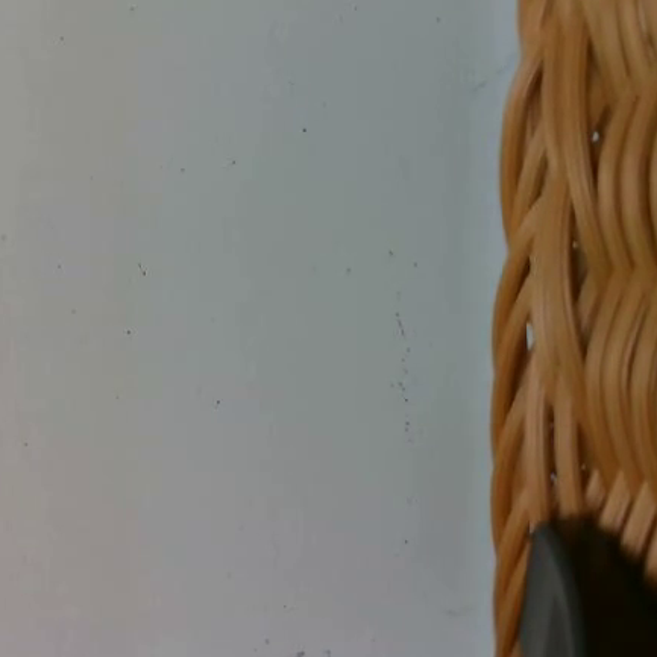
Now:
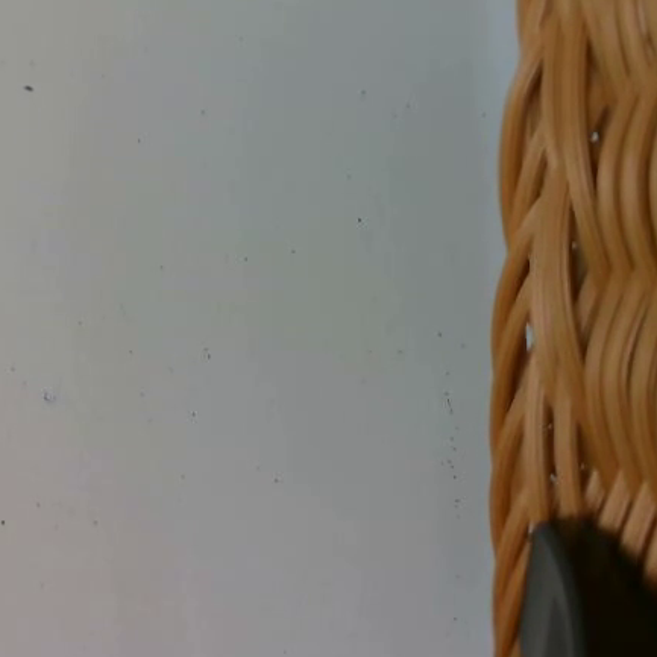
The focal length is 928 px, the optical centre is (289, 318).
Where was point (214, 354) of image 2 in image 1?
[151, 271]
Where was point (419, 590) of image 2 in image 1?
[369, 516]
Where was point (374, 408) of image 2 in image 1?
[322, 330]
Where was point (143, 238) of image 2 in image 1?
[71, 147]
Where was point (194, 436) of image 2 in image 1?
[131, 357]
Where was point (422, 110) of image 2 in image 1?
[374, 14]
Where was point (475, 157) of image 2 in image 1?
[431, 66]
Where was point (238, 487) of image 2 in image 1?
[179, 411]
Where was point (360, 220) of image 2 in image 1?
[307, 132]
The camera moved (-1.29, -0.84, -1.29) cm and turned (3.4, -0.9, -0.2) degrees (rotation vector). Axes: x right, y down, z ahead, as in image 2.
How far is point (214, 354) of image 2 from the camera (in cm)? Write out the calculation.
Same point in image 1: (151, 271)
Lens distortion: small
Without the rotation = (151, 271) rotated by (-3.4, 0.9, 0.2) degrees = (166, 326)
Shift in x = 166 - 214 = -48 px
Pixels from centre = 166 - 289 = -123 px
Depth = (focal length · move right - pixels from centre · move ahead) / shift = (928 · (-1.29) - (-123) · (-1.29)) / (-48) = (-1197.12 - 158.67) / (-48) = -1355.79 / (-48) = 28.2 cm
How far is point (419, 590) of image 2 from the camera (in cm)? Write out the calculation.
Same point in image 1: (369, 516)
Lens distortion: small
Without the rotation = (369, 516) rotated by (-3.4, 0.9, 0.2) degrees = (384, 575)
Shift in x = 384 - 419 = -35 px
Pixels from centre = 384 - 289 = 95 px
Depth = (focal length · move right - pixels from centre · move ahead) / shift = (928 · (-1.29) - 95 · (-1.29)) / (-35) = (-1197.12 - (-122.55)) / (-35) = -1074.57 / (-35) = 30.7 cm
